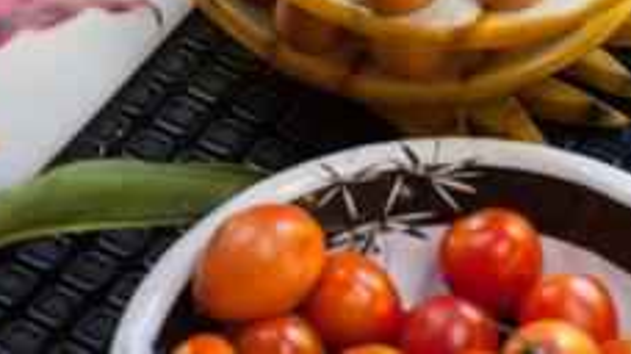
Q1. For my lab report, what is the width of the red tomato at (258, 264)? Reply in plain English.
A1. Around 0.2 ft, I'd say.

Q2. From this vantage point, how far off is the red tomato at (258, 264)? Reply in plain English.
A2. Close to 6.1 ft.

